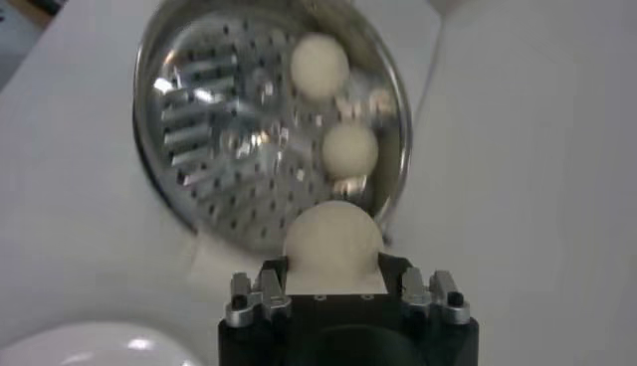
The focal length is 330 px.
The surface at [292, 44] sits 16.0 in from the camera.
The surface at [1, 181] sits 14.9 in from the camera.
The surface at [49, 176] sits 15.7 in from the camera.
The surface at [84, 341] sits 15.2 in from the camera.
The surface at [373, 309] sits 6.0 in from the camera.
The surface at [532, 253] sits 18.8 in from the camera.
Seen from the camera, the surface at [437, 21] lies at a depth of 30.4 in.
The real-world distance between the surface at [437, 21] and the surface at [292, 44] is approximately 20.7 in.
